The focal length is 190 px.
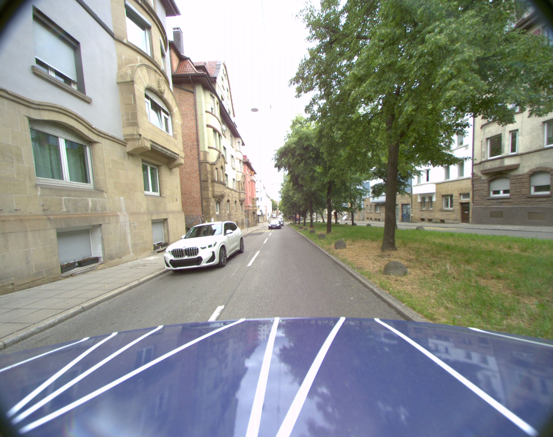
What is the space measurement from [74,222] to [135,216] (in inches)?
106

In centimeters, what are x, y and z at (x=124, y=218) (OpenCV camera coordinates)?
(-636, -8, 808)

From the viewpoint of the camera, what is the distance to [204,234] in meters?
8.53

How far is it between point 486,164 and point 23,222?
27.7 m

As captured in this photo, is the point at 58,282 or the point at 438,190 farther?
the point at 438,190

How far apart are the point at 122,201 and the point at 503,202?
2647 centimetres

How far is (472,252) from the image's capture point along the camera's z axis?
6.50m

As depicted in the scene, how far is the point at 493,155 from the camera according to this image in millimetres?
17826

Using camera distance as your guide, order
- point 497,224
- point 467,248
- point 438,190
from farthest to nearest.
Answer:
1. point 438,190
2. point 497,224
3. point 467,248

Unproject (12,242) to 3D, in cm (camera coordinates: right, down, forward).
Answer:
(-638, 53, 467)

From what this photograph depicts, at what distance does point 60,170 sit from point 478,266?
12.2 m

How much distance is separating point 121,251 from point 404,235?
14254mm

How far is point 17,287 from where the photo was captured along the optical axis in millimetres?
4722

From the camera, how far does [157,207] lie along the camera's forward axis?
10.4 metres

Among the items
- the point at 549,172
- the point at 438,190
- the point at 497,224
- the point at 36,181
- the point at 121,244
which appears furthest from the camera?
the point at 438,190

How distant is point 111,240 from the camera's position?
7.39 metres

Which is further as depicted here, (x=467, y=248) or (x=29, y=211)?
(x=467, y=248)

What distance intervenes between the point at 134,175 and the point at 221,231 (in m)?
5.26

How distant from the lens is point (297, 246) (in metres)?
11.9

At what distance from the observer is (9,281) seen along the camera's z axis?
4594 millimetres

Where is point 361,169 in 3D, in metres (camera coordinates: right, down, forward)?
(3.00, -1.82, 6.93)

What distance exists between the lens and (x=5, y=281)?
4526 millimetres

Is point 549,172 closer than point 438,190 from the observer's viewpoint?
Yes
